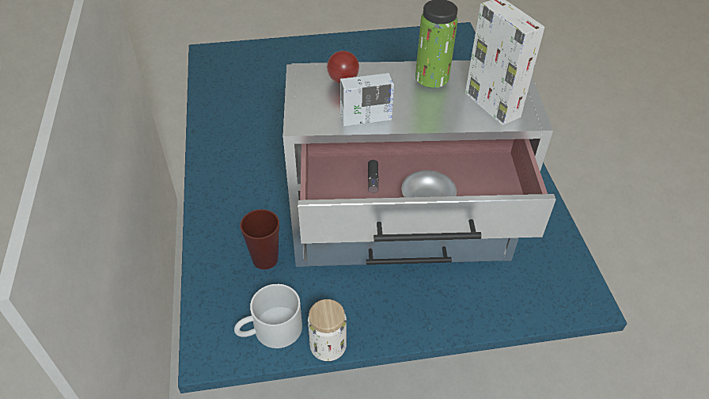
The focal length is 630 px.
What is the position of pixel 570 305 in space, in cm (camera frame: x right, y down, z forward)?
(41.9, 20.6, 122.2)

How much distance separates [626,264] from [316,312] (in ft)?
4.631

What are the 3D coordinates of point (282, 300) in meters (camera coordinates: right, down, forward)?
(-0.137, 0.191, 1.190)

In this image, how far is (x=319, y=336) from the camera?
107.0 cm

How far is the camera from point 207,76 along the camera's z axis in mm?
1708

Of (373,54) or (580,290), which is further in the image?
(373,54)

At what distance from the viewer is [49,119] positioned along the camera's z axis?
108.7 cm

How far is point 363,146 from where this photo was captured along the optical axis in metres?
1.131

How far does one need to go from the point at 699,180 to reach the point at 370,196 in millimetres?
1810

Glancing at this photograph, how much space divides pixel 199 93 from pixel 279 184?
0.407m

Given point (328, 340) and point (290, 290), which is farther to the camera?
point (290, 290)

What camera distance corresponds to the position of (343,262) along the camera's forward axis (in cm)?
125.5

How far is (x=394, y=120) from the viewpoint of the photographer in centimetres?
104.7

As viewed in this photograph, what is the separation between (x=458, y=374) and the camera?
1821 mm

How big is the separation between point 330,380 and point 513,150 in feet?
3.184

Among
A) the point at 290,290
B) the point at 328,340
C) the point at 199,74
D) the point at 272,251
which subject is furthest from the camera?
the point at 199,74

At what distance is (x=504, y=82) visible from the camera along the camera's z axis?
0.994 meters

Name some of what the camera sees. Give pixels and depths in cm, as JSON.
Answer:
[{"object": "bowl", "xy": [428, 184], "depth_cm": 109.0}, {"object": "jar", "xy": [327, 329], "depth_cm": 105.6}, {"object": "battery", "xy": [373, 176], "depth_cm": 108.5}]
